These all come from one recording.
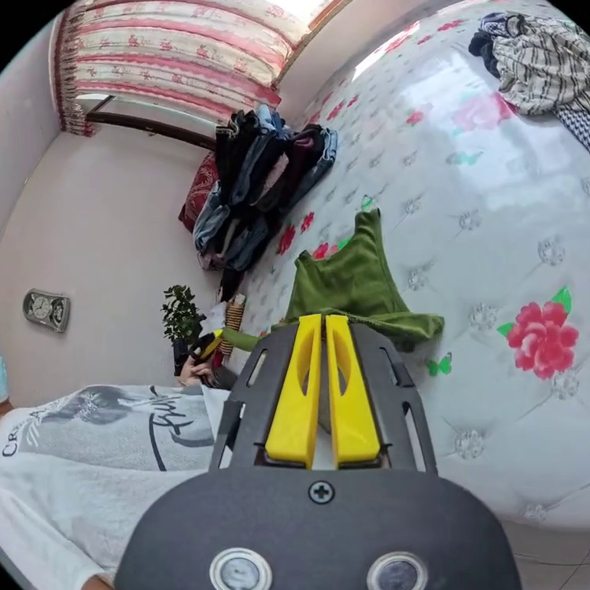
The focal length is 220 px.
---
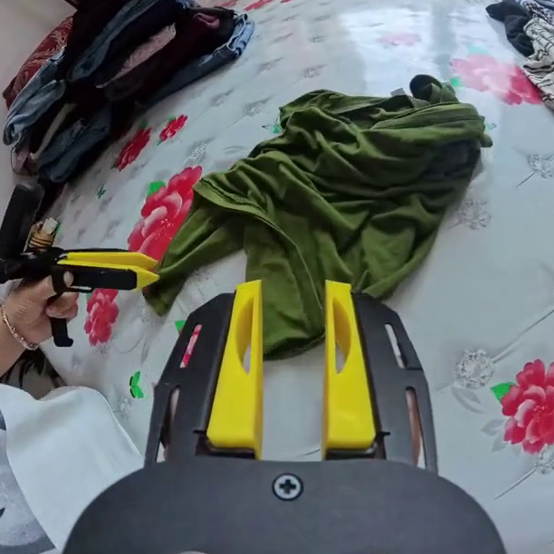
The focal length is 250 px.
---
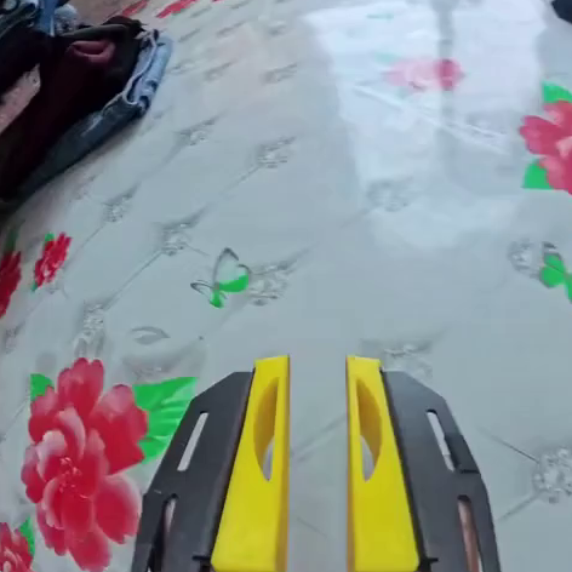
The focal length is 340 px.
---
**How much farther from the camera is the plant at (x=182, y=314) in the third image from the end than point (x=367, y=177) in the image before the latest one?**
1.04 m

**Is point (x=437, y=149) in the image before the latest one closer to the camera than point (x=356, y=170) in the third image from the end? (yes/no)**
Yes

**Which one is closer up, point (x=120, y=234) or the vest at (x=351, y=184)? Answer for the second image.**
The vest at (x=351, y=184)

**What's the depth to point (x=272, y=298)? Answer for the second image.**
About 0.21 m

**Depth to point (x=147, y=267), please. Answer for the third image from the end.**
About 1.55 m

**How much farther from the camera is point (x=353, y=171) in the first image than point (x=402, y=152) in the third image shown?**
0.27 m

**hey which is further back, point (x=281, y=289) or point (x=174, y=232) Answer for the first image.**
Point (x=174, y=232)

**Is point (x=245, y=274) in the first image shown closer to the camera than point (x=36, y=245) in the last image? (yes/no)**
No

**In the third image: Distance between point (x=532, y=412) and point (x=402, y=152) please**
About 0.19 m

